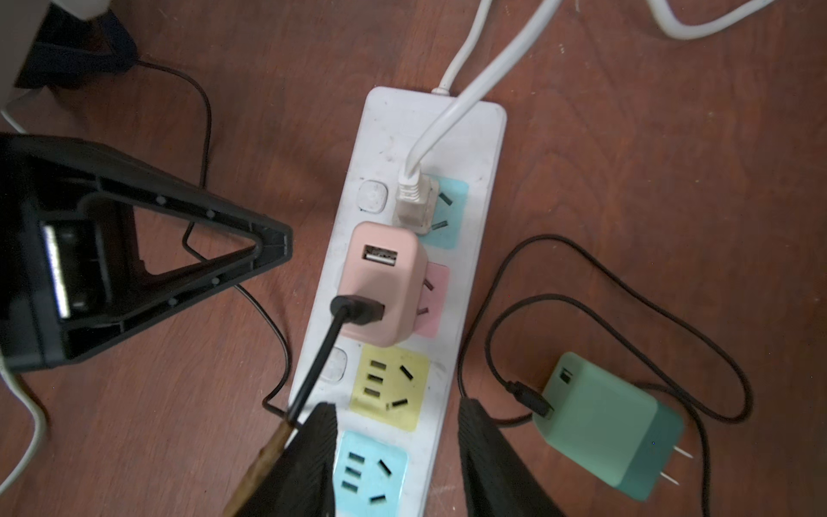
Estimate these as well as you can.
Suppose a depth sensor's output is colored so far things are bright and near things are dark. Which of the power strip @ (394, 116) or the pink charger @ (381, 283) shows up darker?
the pink charger
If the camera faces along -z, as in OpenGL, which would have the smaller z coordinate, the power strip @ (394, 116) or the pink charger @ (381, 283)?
the power strip
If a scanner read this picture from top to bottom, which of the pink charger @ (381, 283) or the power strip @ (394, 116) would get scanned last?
the pink charger
